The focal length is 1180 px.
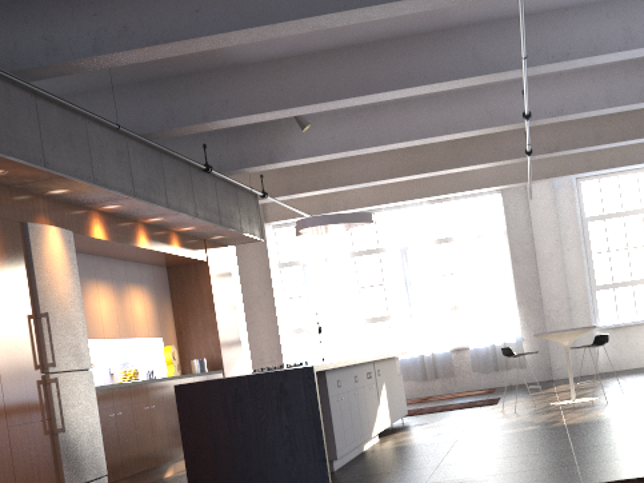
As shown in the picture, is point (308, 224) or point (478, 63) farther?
point (308, 224)

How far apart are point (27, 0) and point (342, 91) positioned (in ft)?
11.4

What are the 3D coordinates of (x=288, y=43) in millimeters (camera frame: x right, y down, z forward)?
(-306, -1833, 11341)

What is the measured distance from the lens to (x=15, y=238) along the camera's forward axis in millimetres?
9601

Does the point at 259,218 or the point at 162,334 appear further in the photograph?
the point at 259,218

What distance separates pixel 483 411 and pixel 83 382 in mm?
6978

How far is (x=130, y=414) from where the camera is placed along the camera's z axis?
11432 mm

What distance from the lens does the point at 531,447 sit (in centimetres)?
992

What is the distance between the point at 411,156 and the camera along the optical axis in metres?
17.4

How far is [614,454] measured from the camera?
855 centimetres

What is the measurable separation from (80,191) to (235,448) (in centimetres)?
270

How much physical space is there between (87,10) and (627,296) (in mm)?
15518

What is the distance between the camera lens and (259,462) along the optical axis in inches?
363

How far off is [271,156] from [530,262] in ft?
29.8

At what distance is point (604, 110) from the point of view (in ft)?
46.4

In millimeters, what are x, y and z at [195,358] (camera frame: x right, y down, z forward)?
(-1611, 1489, 15052)

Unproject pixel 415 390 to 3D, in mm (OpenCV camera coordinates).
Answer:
(1810, 2879, 22700)

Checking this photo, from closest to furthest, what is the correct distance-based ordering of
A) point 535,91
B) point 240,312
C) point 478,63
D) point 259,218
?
point 478,63 → point 535,91 → point 259,218 → point 240,312

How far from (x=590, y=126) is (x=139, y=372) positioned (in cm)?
734

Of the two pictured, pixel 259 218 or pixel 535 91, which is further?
pixel 259 218

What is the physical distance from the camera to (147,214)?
482 inches

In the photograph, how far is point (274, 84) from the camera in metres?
11.8

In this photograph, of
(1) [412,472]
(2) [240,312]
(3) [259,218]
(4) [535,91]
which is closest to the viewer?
(1) [412,472]
